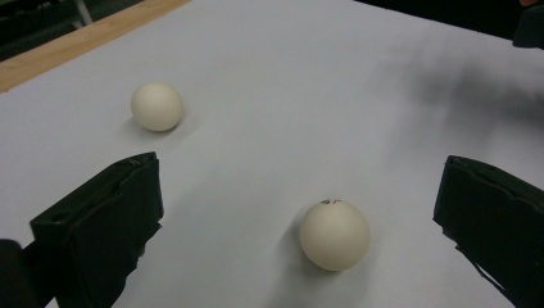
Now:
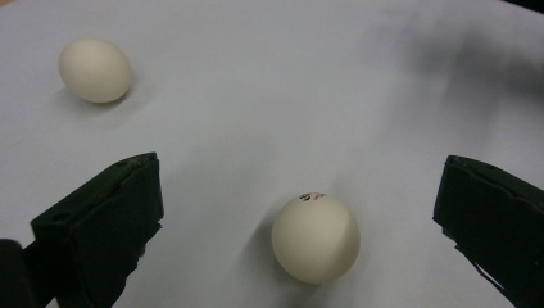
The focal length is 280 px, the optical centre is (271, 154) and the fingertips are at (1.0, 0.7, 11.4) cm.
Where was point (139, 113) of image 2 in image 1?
[187, 139]
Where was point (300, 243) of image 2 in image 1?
[323, 235]
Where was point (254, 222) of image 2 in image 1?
[285, 225]
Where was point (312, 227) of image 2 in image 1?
[332, 223]
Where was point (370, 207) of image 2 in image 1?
[379, 214]
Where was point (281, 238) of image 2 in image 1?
[307, 233]
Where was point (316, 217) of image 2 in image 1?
[334, 216]
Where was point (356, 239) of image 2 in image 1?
[366, 234]
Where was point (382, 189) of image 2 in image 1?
[390, 200]
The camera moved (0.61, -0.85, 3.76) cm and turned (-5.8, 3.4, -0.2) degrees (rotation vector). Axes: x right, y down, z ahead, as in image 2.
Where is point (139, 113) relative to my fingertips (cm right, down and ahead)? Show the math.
Match in image 1: (187, 139)
Lens distortion: small
With the camera's turn undone = (187, 139) rotated by (5.8, -3.4, 0.2) degrees = (168, 109)
Parallax in x = 168 - 139 = 29 px
Pixels from centre = 168 - 271 = -103 px
Depth = (focal length * move right - pixels from centre * move ahead) / parallax = (280 * 0.61 - (-103) * 3.76) / 29 = (170.8 - (-387.28)) / 29 = 558.08 / 29 = 19.2 cm
Right of the camera = (x - centre x) * depth / focal length = (139 - 271) * 19.2 / 280 = -9.1 cm
Down from the camera = (y - centre y) * depth / focal length = (113 - 154) * 19.2 / 280 = -2.8 cm
Offset = (right, down, depth) - fingertips = (-9.1, -2.8, 19.2) - (1.0, 0.7, 11.4) = (-10.1, -3.5, 7.8) cm
Would the fingertips close on that exact spot? no
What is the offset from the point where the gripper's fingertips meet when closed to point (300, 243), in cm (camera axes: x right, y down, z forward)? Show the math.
Match in image 1: (323, 235)
Lens distortion: small
With the camera's turn undone = (323, 235) rotated by (5.8, -3.4, 0.2) degrees = (305, 205)
Parallax in y = 205 - 243 = -38 px
Pixels from centre = 205 - 154 = 51 px
Depth = (focal length * move down - pixels from centre * move ahead) / parallax = (280 * (-0.85) - 51 * 3.76) / (-38) = (-238 - 191.76) / (-38) = -429.76 / (-38) = 11.3 cm
Right of the camera = (x - centre x) * depth / focal length = (300 - 271) * 11.3 / 280 = 1.2 cm
Down from the camera = (y - centre y) * depth / focal length = (243 - 154) * 11.3 / 280 = 3.6 cm
Offset = (right, down, depth) - fingertips = (1.2, 3.6, 11.3) - (1.0, 0.7, 11.4) = (0.2, 2.9, -0.1) cm
Would the fingertips close on that exact spot? no
